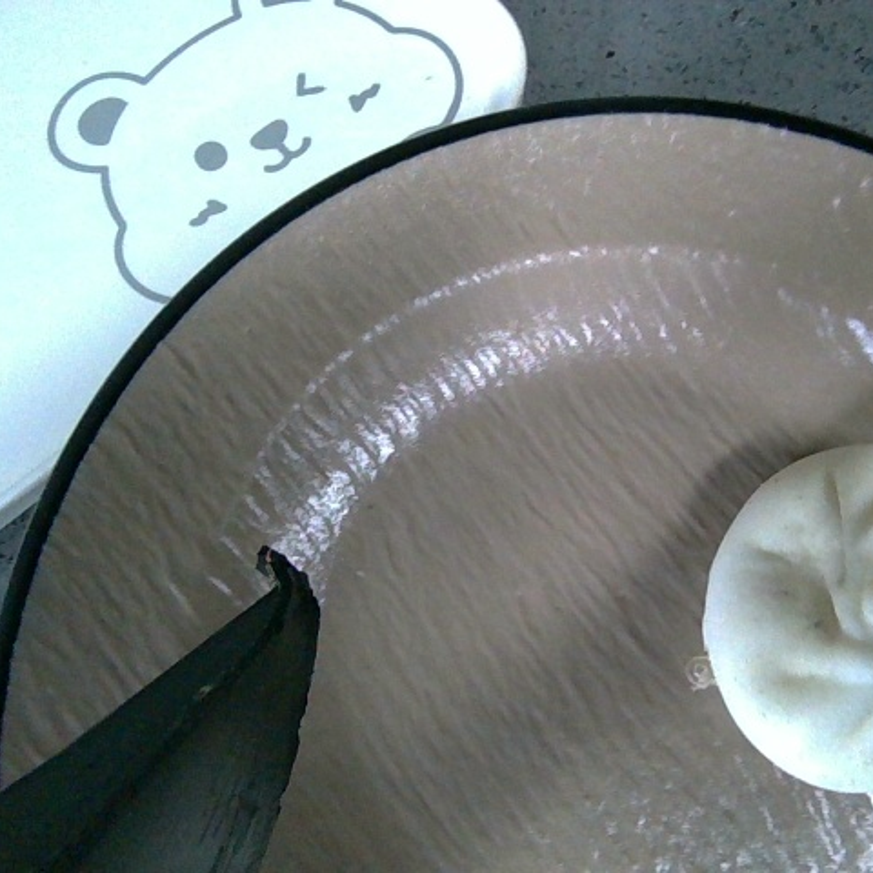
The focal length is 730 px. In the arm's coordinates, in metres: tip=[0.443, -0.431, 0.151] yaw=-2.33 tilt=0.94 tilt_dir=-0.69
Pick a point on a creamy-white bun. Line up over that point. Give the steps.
Creamy-white bun: pixel (815, 655)
Going straight down, the gripper lands at: (606, 649)
Offset right in the image ≈ 0.033 m
Offset up in the image ≈ -0.004 m
Image right, in the arm's axes = (cos(yaw), sin(yaw)) = (cos(-2.33), sin(-2.33)) = (-0.688, -0.725)
Image up, in the arm's axes = (-sin(yaw), cos(yaw)) = (0.725, -0.688)
Move = offset right × image right + offset up × image up = 0.033 × (-0.688, -0.725) + (-0.004) × (0.725, -0.688) = (-0.026, -0.021) m
Target = tip + move = (0.443, -0.431) + (-0.026, -0.021) = (0.417, -0.452) m
Distance to move = √((-0.026)² + (-0.021)²) = 0.033 m
Lined up already (within 0.02 m)? 0.033 ≥ 0.02, so no
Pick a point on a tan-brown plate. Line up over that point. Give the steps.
Tan-brown plate: pixel (493, 381)
Going straight down, the gripper lands at: (606, 649)
Offset right in the image ≈ -0.023 m
Offset up in the image ≈ 0.054 m
Image right, in the arm's axes = (cos(yaw), sin(yaw)) = (cos(-2.33), sin(-2.33)) = (-0.688, -0.725)
Image up, in the arm's axes = (-sin(yaw), cos(yaw)) = (0.725, -0.688)
Move = offset right × image right + offset up × image up = -0.023 × (-0.688, -0.725) + 0.054 × (0.725, -0.688) = (0.055, -0.020) m
Target = tip + move = (0.443, -0.431) + (0.055, -0.020) = (0.498, -0.451) m
Distance to move = √(0.055² + (-0.020)²) = 0.059 m
Lined up already (within 0.02 m)? 0.059 ≥ 0.02, so no
